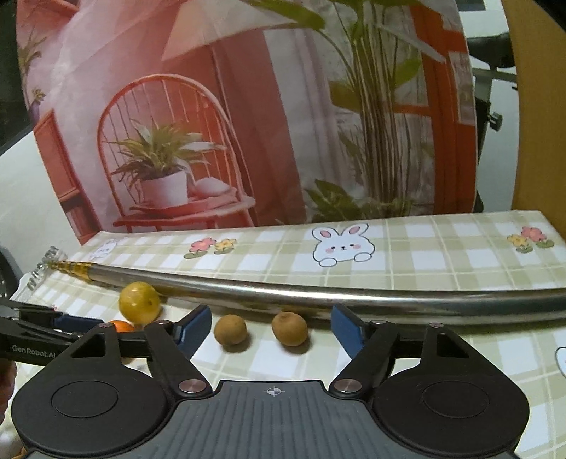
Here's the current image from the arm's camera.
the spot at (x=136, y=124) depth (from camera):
54.7 centimetres
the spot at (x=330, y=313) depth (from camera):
21.0 centimetres
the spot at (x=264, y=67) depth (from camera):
42.7 centimetres
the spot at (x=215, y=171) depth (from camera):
58.9 centimetres
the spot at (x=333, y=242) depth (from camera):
32.8 centimetres
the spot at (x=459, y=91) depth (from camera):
36.0 centimetres
